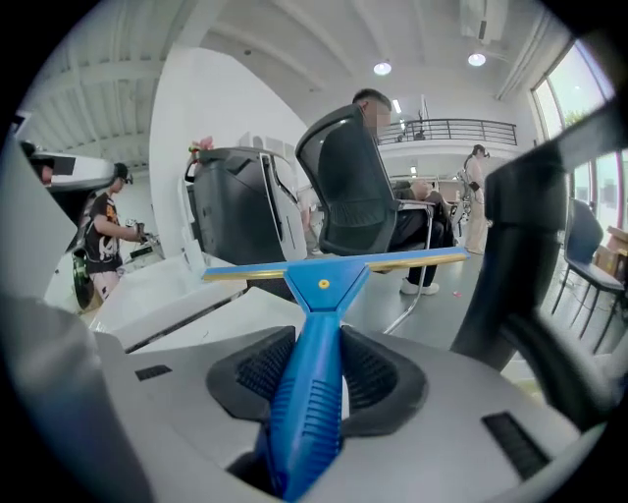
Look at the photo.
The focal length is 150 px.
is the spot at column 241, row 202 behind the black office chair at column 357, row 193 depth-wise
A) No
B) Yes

B

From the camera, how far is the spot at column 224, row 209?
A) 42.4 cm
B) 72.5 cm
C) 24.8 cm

B

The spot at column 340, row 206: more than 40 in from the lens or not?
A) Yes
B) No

B

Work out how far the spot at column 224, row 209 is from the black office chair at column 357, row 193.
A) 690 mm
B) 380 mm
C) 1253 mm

A

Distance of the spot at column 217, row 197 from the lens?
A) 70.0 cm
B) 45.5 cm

A

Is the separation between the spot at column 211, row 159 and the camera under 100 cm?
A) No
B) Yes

B

